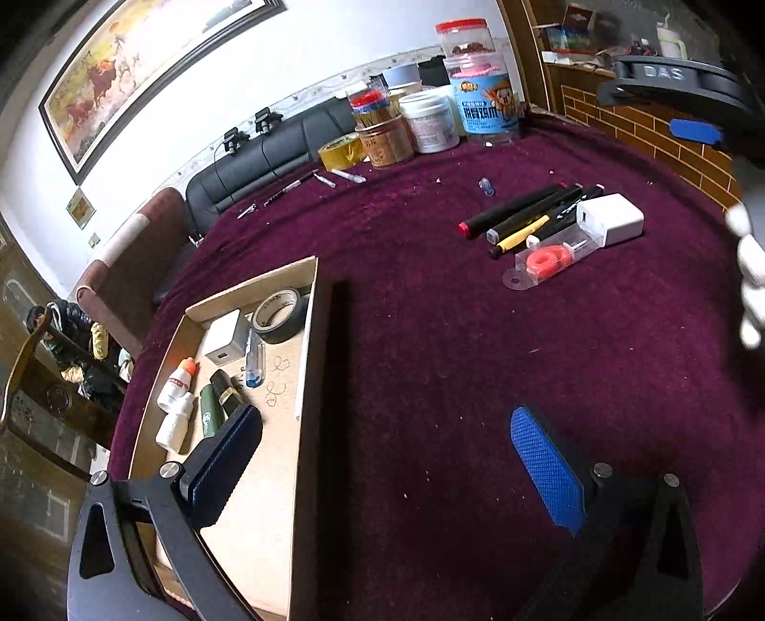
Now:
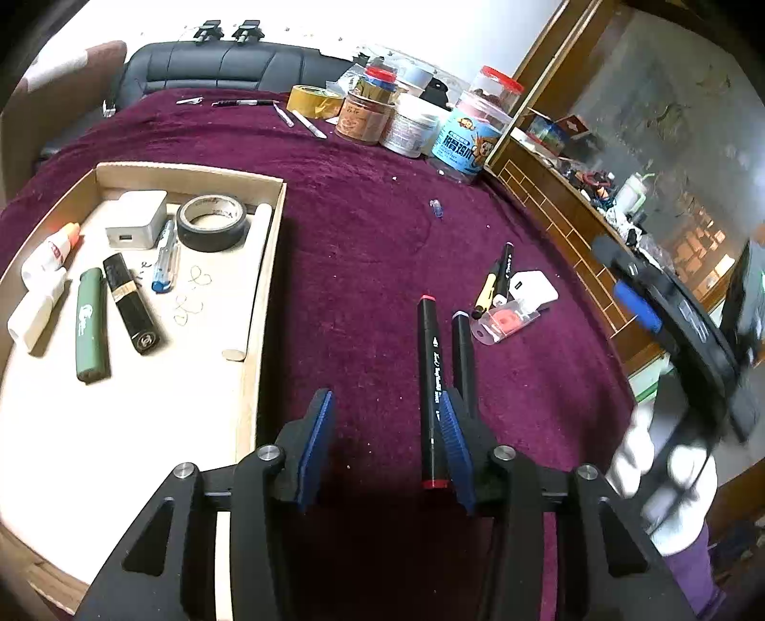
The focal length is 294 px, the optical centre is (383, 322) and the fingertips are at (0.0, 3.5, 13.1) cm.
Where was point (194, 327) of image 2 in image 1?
[281, 404]
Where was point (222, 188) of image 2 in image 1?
[278, 286]
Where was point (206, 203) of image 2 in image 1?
[273, 302]
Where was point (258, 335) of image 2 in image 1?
[301, 398]
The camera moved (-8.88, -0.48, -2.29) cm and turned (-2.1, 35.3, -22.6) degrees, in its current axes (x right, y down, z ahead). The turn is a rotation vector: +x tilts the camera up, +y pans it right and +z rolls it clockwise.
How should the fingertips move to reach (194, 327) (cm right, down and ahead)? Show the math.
In image 1: (281, 404)
Lens distortion: large, but it has little effect on this depth
Without the rotation = (281, 404) rotated by (2.1, -35.3, 22.6) degrees = (-68, 316)
Shift in x = -68 − 194 = -262 px
Pixels from centre = -68 − 383 = -451 px
Depth = (focal length × move right − pixels from centre × move ahead) ÷ shift = (294 × (-8.88) − (-451) × (-2.29)) ÷ (-262) = (-2610.72 − 1032.79) ÷ (-262) = -3643.51 ÷ (-262) = 13.9 cm
Right of the camera ≈ -10.5 cm
Down from the camera ≈ 0.3 cm
From the fingertips = (right, down, depth) − fingertips = (-10.5, 0.3, 13.9) − (0.0, 3.5, 13.1) = (-10.5, -3.2, 0.8) cm
Between the fingers? no
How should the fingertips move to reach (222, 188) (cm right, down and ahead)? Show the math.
In image 1: (278, 286)
Lens distortion: too large to triangulate
Estimated depth ≈ 19.6 cm
Right of the camera ≈ -13.2 cm
Down from the camera ≈ -11.0 cm
From the fingertips = (right, down, depth) − fingertips = (-13.2, -11.0, 19.6) − (0.0, 3.5, 13.1) = (-13.2, -14.5, 6.5) cm
Between the fingers? no
